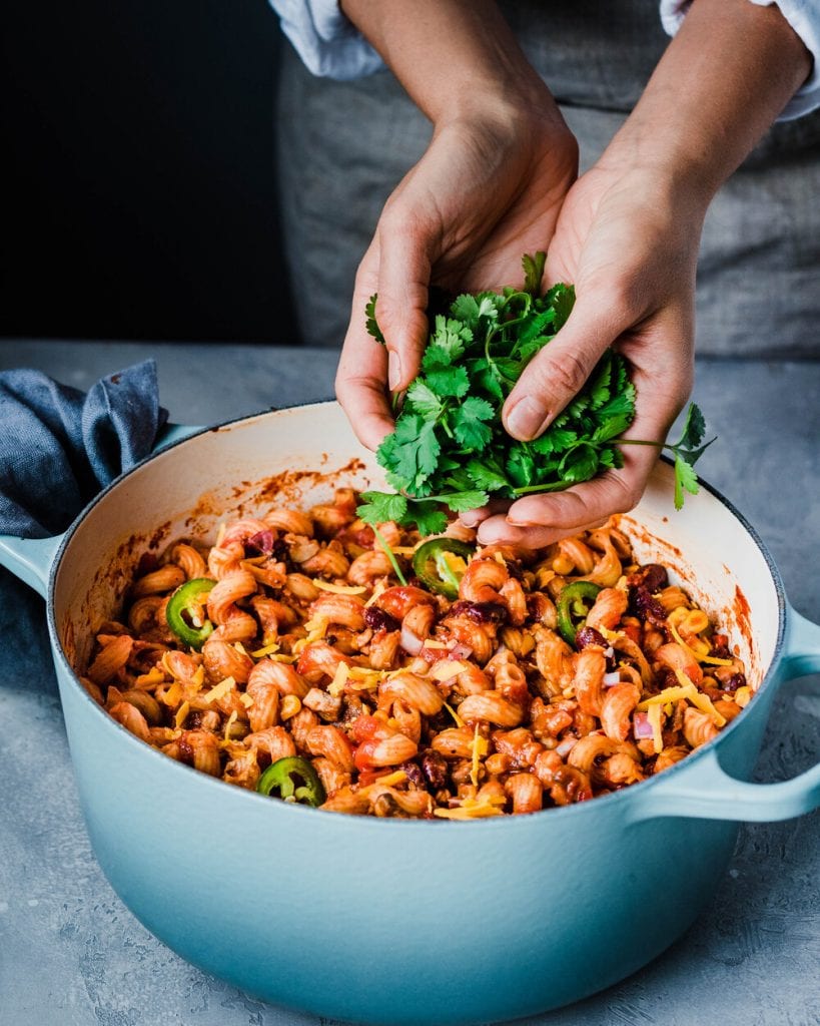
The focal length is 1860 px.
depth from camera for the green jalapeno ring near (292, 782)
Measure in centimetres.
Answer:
71.0 cm
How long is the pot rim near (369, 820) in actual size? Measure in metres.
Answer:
0.231 m
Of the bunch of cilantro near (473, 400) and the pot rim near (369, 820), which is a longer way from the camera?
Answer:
The bunch of cilantro
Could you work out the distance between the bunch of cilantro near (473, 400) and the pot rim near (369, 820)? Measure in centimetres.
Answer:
20.8 cm
